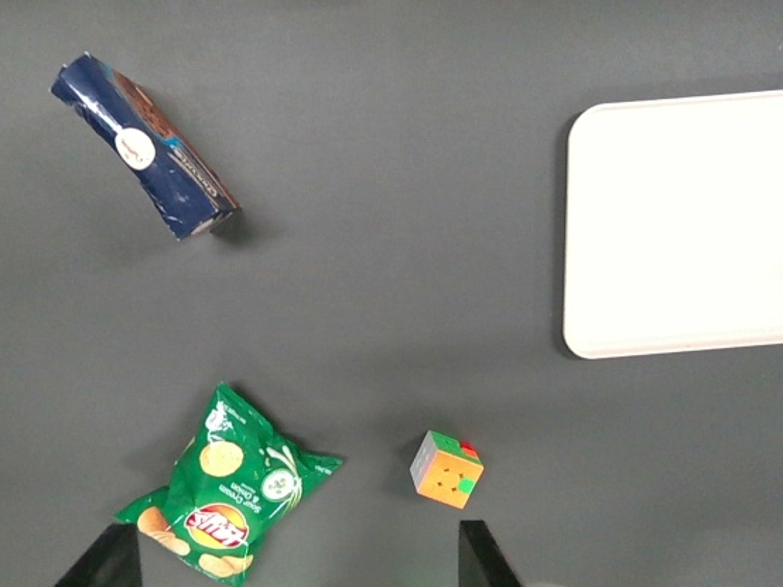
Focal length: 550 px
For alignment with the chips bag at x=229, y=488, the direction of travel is left.
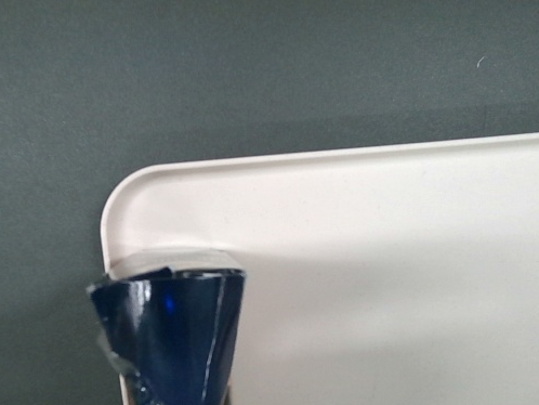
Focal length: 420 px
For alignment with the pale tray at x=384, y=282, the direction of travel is right.
